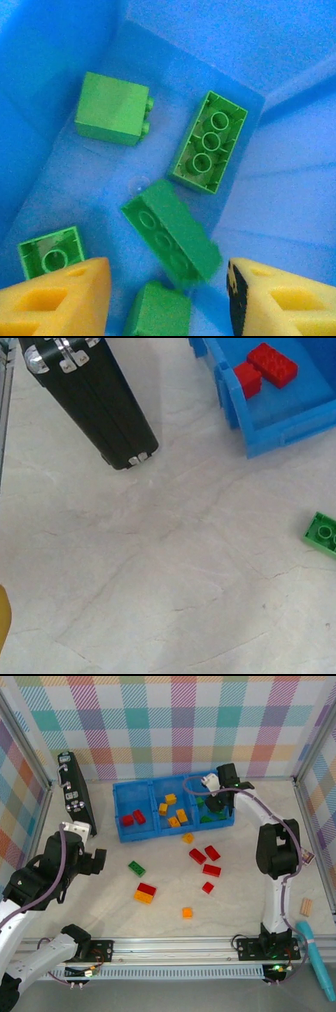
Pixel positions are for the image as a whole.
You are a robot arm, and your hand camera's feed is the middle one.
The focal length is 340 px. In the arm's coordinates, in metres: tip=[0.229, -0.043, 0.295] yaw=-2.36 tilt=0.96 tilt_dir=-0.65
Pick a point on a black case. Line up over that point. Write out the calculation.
Black case: at (89, 387)
Going straight down, the gripper lands at: (231, 637)
Gap right in the image ≈ -0.097 m
Gap up in the image ≈ 0.193 m
Image right, in the arm's axes = (cos(yaw), sin(yaw)) = (cos(-2.36), sin(-2.36)) = (-0.710, -0.704)
Image up, in the arm's axes = (-sin(yaw), cos(yaw)) = (0.704, -0.710)
Move = gap right × image right + gap up × image up = -0.097 × (-0.710, -0.704) + 0.193 × (0.704, -0.710) = (0.205, -0.069) m
Target = tip + move = (0.229, -0.043) + (0.205, -0.069) = (0.434, -0.112) m
Length of the move = √(0.205² + (-0.069)²) = 0.216 m
Lined up already (within 0.02 m)? 0.216 ≥ 0.02, so no
